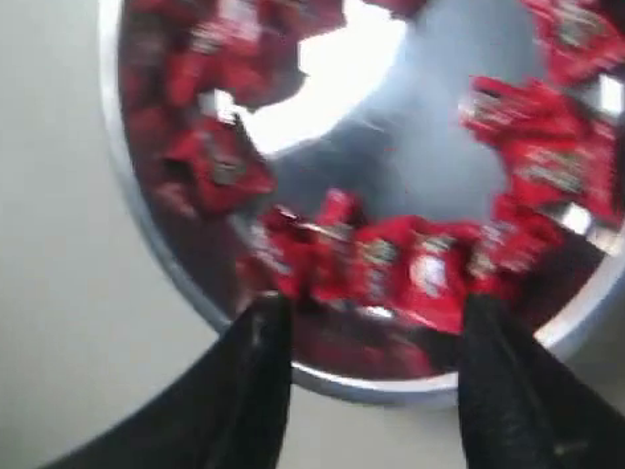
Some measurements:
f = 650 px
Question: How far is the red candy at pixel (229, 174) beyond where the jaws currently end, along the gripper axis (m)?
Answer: 0.167 meters

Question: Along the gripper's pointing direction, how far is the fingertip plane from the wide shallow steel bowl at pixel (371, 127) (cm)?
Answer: 16.3 centimeters

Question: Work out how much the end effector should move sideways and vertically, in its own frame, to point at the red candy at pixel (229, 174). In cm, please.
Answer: left 6.5 centimeters, down 3.2 centimeters

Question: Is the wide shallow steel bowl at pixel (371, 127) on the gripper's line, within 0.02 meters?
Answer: yes

